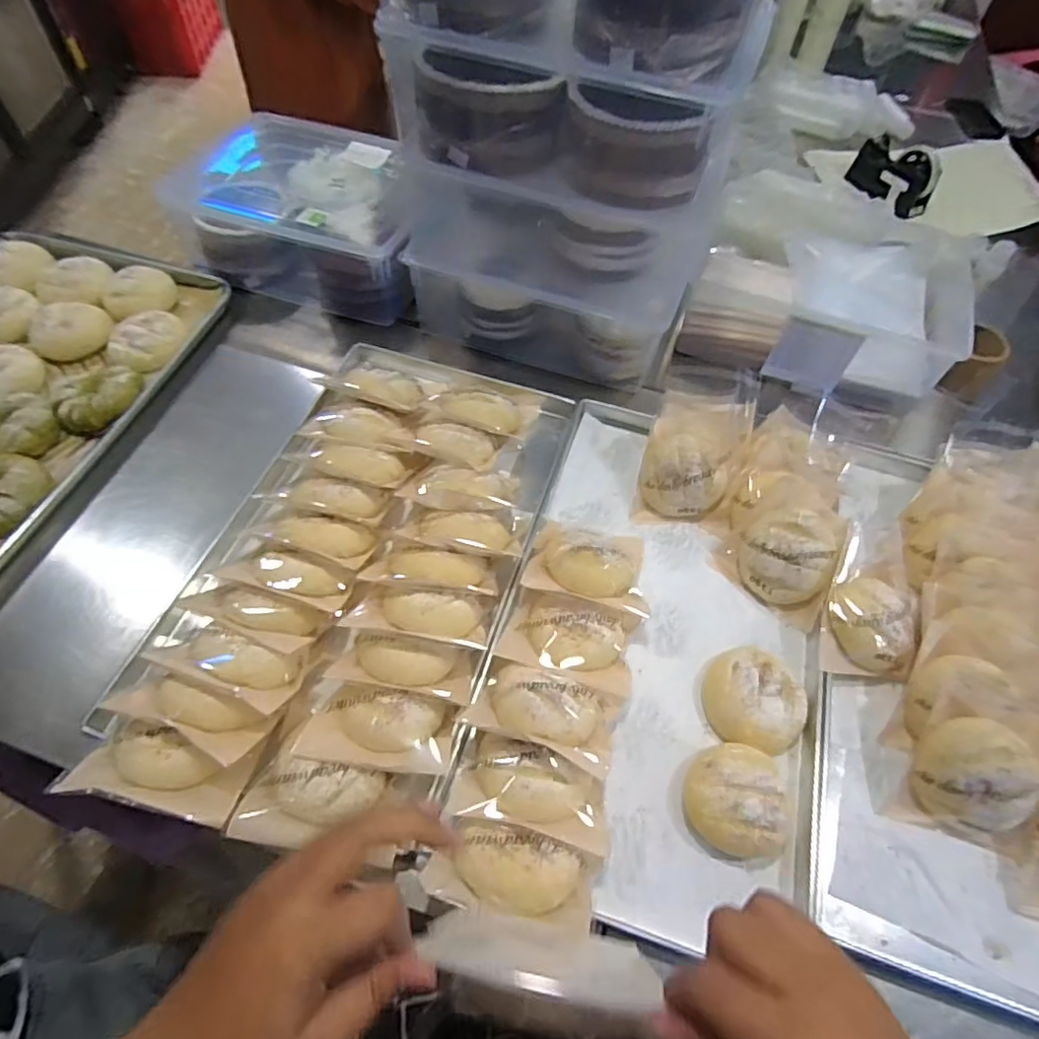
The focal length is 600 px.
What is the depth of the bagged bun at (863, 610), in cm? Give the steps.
Edges: (873, 521), (863, 676)
True size: about 16.8 cm
Apparent size = sqrt((873 - 863)^2 + (676 - 521)^2) = 155 px
Depth = focal length * true size / apparent size = 600 * 16.8 / 155 = 65.0 cm
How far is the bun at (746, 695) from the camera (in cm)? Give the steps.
Edges: (753, 646), (753, 748)
True size: about 10.0 cm
Apparent size = 748 - 646 = 102 px
Depth = focal length * true size / apparent size = 600 * 10.0 / 102 = 58.8 cm
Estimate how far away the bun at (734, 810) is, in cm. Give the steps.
Edges: (735, 743), (735, 861)
True size: about 10.4 cm
Apparent size = 861 - 743 = 118 px
Depth = focal length * true size / apparent size = 600 * 10.4 / 118 = 52.9 cm
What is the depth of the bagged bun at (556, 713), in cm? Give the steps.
Edges: (464, 712), (608, 771)
True size: about 14.4 cm
Apparent size = sqrt((608 - 464)^2 + (771 - 712)^2) = 156 px
Depth = focal length * true size / apparent size = 600 * 14.4 / 156 = 55.4 cm
